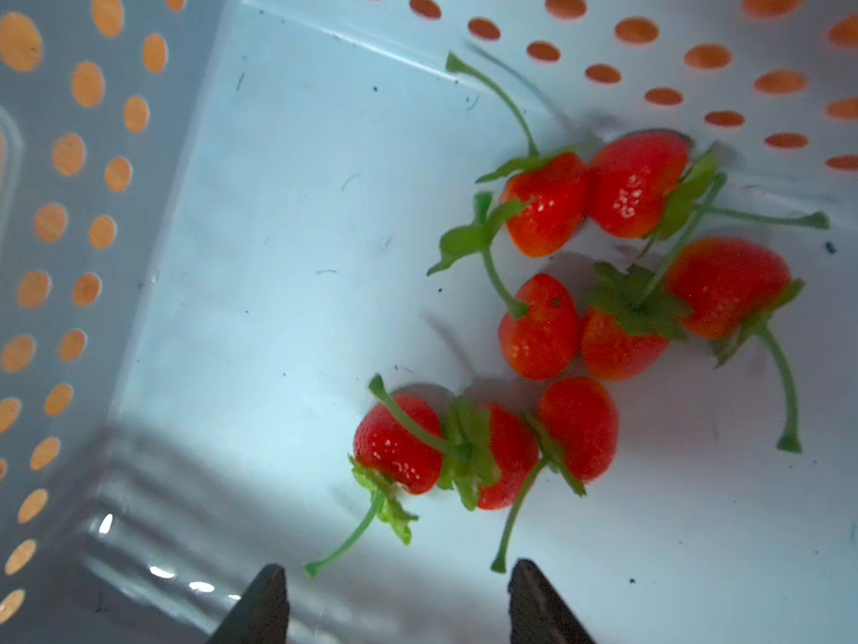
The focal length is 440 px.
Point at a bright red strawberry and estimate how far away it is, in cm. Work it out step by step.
Location: (541, 335)
Opposite edges: (518, 374), (566, 288)
Size in pixels = √((566 − 518)² + (374 − 288)²) = 98 px
Actual size ≈ 2.5 cm
Depth = focal length × actual size ÷ size in pixels = 440 × 2.5 ÷ 98 = 11.2 cm
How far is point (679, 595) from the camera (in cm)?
13.2
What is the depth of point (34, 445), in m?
0.116
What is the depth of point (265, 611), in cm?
8.1
